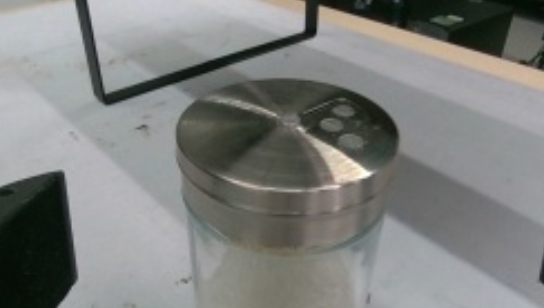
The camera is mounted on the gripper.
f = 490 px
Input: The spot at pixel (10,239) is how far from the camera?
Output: The spot at pixel (10,239) sits 2.8 in from the camera.
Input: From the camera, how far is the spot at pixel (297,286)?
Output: Relative to the camera, the spot at pixel (297,286) sits at a depth of 4.0 in.
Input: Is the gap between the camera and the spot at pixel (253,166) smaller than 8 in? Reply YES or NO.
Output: YES
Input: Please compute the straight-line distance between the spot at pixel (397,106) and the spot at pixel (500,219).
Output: Between the spot at pixel (397,106) and the spot at pixel (500,219), the distance is 4.7 in.
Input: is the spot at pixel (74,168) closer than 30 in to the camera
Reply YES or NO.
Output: YES
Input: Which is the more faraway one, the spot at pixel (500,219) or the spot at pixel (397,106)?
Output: Checking the spot at pixel (500,219) against the spot at pixel (397,106), the farther from the camera turns out to be the spot at pixel (397,106).
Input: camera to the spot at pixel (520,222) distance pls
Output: In camera coordinates, the spot at pixel (520,222) has a depth of 9.2 in.
